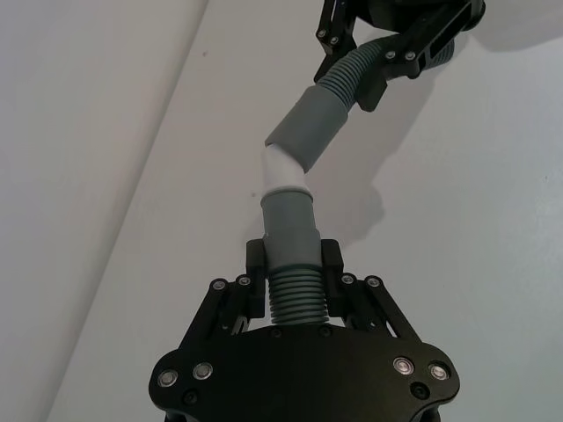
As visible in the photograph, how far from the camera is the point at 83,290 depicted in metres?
0.357

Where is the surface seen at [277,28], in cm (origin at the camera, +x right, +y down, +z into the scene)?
(-0.4, -21.6, 40.4)

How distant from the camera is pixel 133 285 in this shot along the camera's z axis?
1.113 ft

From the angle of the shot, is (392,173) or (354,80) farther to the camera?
(392,173)

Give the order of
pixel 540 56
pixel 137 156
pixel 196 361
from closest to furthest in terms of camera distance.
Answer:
pixel 196 361 < pixel 540 56 < pixel 137 156

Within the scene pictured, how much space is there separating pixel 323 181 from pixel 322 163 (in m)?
0.019

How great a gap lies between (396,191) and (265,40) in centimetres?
24.4

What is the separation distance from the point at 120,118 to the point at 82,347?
24.9 cm

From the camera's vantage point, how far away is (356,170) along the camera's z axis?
0.316 m

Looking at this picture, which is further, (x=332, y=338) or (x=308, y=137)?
(x=308, y=137)

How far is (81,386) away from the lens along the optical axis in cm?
29.6

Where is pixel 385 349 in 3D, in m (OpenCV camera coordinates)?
(0.033, 0.043, 0.109)

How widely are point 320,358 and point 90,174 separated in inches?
14.09

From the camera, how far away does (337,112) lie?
0.583ft

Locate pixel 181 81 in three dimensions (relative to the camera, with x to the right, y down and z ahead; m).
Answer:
(-0.126, -0.166, 0.437)

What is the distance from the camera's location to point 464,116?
298 millimetres

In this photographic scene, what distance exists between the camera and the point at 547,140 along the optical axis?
26.6 centimetres

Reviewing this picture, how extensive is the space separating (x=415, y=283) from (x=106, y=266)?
0.299 m

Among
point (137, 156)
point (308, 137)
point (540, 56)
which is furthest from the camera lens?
point (137, 156)

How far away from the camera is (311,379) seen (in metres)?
0.100

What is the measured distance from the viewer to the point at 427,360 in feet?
0.347

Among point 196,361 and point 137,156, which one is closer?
point 196,361

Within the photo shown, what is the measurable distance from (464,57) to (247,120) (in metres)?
0.220
